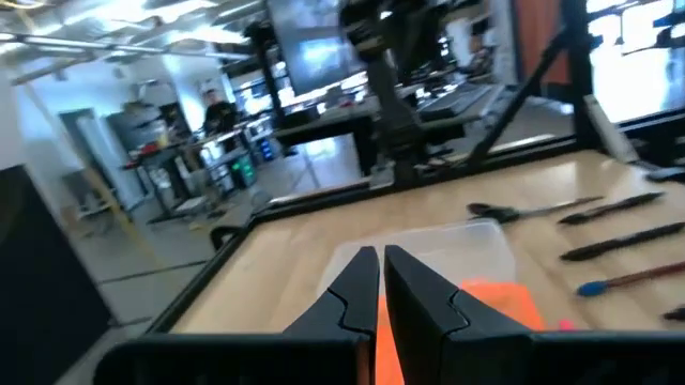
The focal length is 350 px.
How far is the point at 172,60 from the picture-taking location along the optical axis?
4.808 m

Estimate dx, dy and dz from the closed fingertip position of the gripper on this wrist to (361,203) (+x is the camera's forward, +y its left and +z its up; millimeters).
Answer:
(653, -25, 2)

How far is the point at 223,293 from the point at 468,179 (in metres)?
0.518

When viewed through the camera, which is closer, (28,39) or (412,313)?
(412,313)

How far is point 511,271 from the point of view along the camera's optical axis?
367mm

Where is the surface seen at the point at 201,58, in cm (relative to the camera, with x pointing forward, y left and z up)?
(490.9, 204.6, 196.2)

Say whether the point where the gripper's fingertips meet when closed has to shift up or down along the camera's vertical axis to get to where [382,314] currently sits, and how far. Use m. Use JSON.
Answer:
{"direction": "down", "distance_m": 0.113}

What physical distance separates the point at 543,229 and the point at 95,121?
5493mm

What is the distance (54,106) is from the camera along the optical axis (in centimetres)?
437.9

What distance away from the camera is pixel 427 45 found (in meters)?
0.389

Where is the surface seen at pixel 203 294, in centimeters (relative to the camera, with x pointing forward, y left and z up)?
(56.6, 23.2, -16.2)

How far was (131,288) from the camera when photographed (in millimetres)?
2871

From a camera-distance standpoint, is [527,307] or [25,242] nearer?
[527,307]

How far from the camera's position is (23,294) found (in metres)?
1.889

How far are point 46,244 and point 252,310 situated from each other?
232.4 centimetres

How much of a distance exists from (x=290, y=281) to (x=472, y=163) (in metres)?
0.459

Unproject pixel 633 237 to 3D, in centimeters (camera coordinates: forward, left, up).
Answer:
(38.8, -32.6, -4.8)

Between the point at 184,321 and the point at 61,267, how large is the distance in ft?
7.345

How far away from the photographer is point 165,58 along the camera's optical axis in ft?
15.682

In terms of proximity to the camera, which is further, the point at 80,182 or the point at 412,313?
the point at 80,182

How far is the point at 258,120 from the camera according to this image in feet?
16.707

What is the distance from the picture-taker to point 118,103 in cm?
466.9

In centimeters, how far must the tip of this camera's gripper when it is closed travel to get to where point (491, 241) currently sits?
38.2

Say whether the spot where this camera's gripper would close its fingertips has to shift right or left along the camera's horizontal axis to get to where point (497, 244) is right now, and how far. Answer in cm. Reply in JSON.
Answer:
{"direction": "right", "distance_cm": 17.9}

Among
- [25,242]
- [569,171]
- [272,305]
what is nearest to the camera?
[272,305]

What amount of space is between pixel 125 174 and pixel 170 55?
1774mm

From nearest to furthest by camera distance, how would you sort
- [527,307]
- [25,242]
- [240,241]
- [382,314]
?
[527,307]
[382,314]
[240,241]
[25,242]
